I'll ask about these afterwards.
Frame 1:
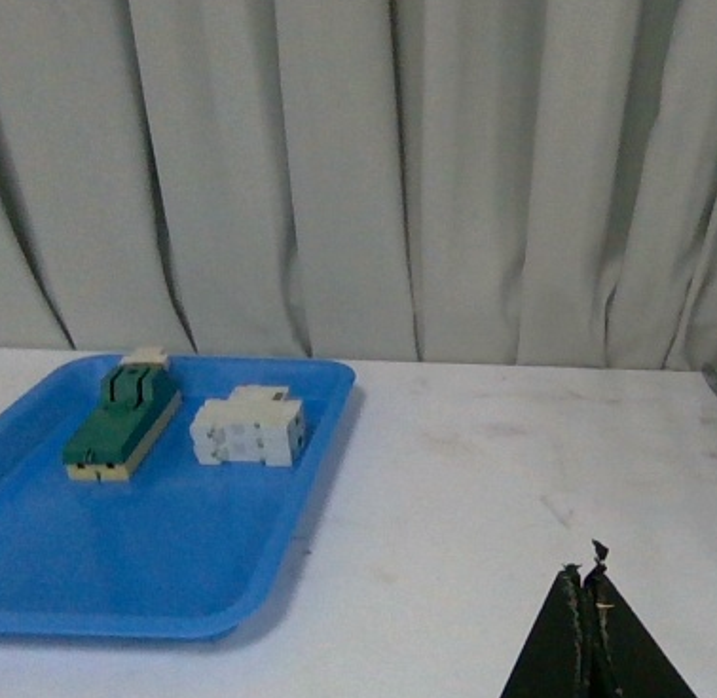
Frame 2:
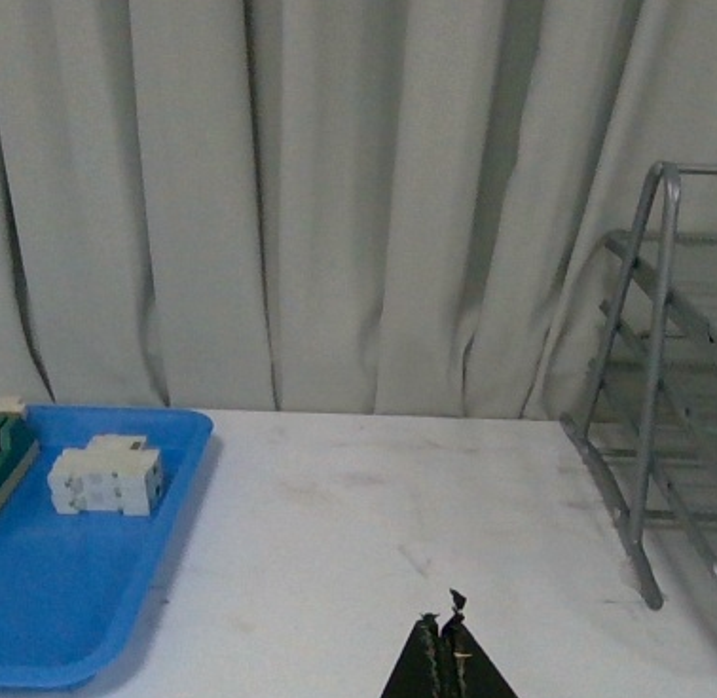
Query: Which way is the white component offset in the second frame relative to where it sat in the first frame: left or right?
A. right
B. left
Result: B
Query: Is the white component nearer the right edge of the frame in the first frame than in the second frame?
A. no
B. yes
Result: B
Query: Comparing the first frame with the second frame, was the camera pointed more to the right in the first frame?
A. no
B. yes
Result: A
